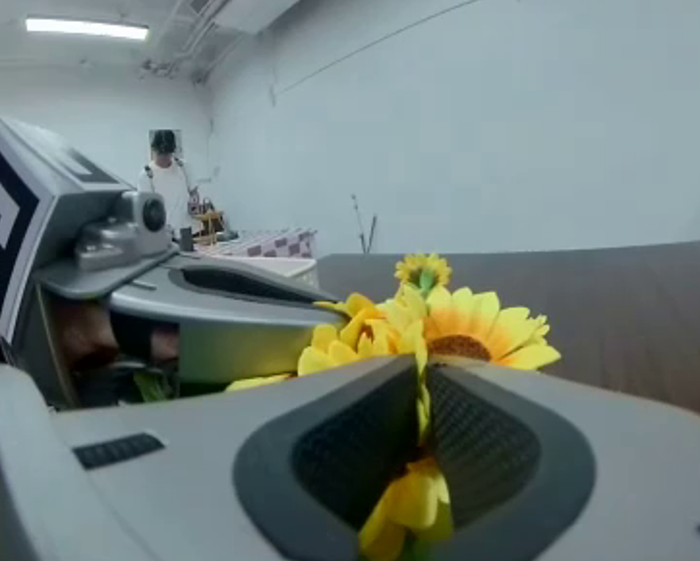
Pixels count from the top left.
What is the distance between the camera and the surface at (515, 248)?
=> It's about 1.574 meters away.
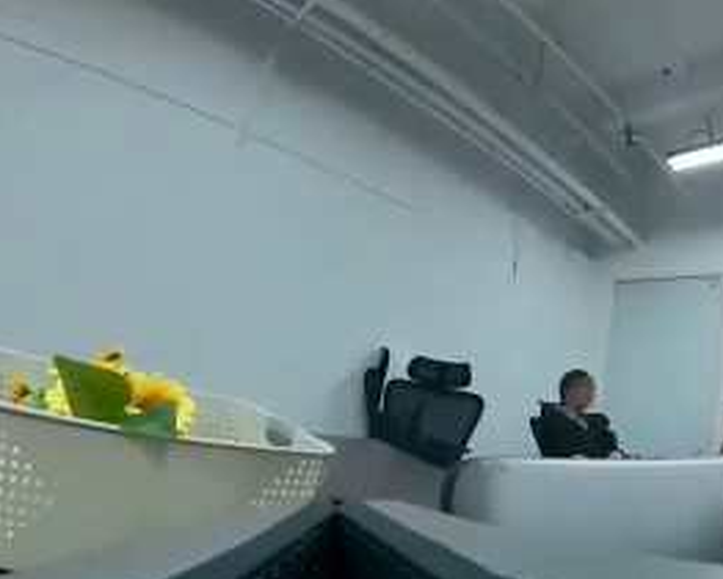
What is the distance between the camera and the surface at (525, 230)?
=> It's about 3.325 meters away.
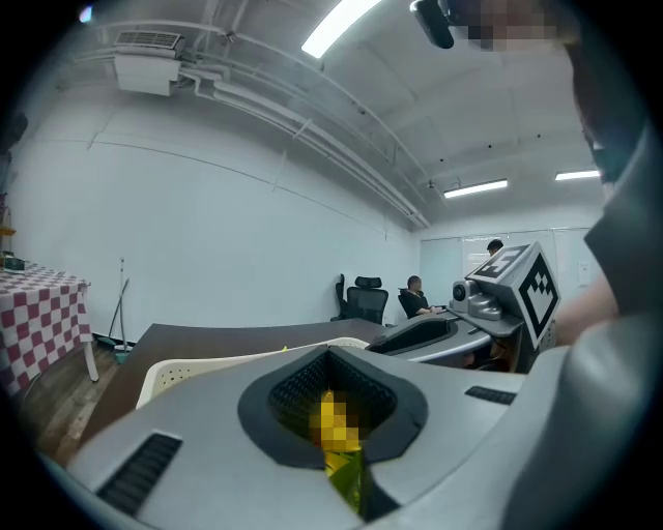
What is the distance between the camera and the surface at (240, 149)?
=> It's about 1.420 meters away.
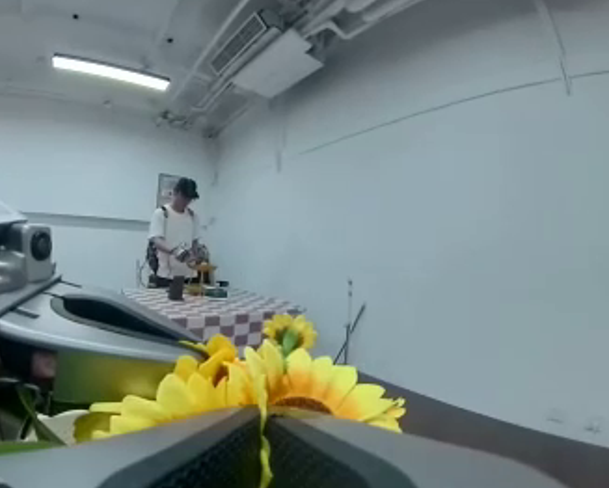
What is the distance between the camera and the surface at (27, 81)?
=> It's about 2.207 meters away.
